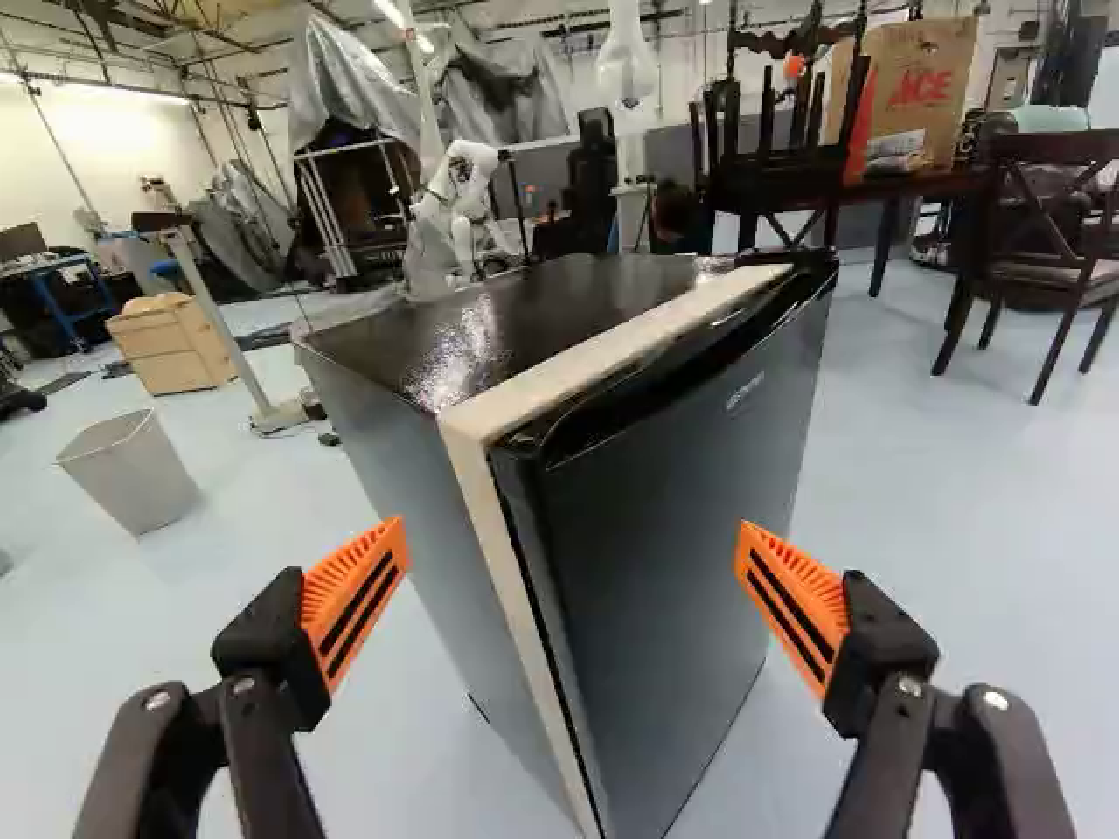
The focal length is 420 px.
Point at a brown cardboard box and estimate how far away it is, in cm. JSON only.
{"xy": [165, 336], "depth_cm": 266.4}
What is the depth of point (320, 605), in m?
0.124
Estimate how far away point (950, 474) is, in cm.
130.2
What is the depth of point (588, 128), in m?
2.263
